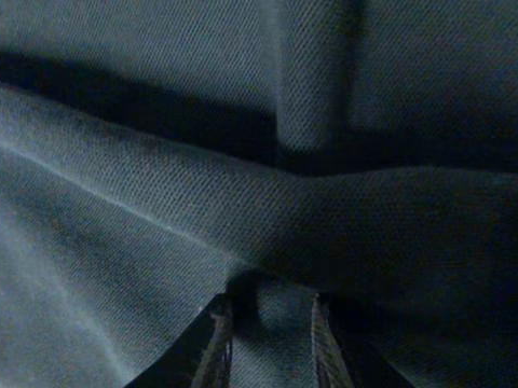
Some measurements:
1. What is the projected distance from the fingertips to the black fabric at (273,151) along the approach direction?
The forward distance from the fingertips along the gripper's axis to the black fabric at (273,151) is 0.015 meters.
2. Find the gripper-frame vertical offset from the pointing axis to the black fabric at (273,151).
The gripper's vertical error to the black fabric at (273,151), expressed in its own frame, is 0.043 meters up.
